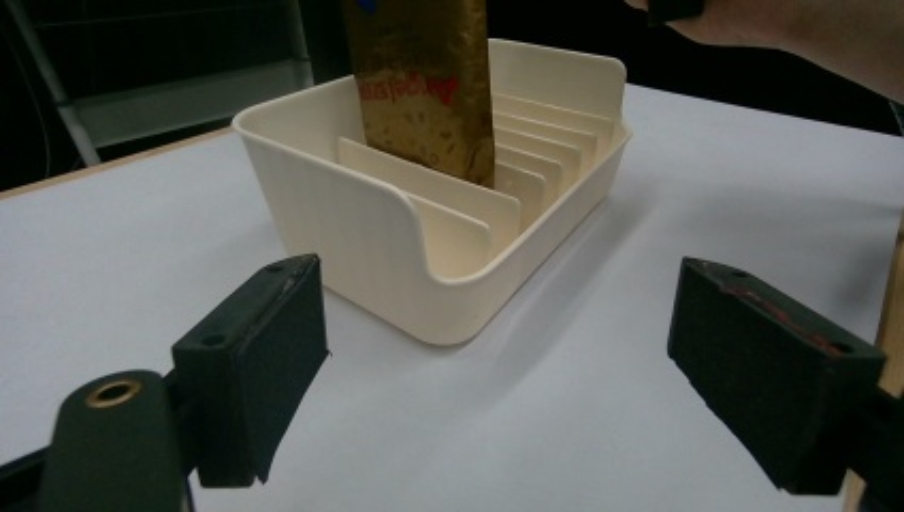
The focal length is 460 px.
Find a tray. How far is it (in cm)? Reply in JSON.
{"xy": [352, 201], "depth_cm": 19.2}
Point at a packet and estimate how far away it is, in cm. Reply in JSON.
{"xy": [427, 82], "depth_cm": 23.8}
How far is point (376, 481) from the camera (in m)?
0.18
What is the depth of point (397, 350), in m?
0.23
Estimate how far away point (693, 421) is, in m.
0.20
